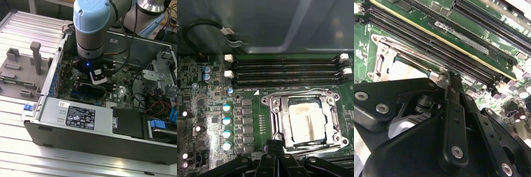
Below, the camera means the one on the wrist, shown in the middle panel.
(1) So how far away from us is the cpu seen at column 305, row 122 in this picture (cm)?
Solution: 17.0
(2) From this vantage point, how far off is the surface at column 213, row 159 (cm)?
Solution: 15.7
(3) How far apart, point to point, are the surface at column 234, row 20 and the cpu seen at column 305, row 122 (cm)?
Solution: 13.4
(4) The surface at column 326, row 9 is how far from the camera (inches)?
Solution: 5.2
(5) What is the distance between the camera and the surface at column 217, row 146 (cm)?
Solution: 16.1
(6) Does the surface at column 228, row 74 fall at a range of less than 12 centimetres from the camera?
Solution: No
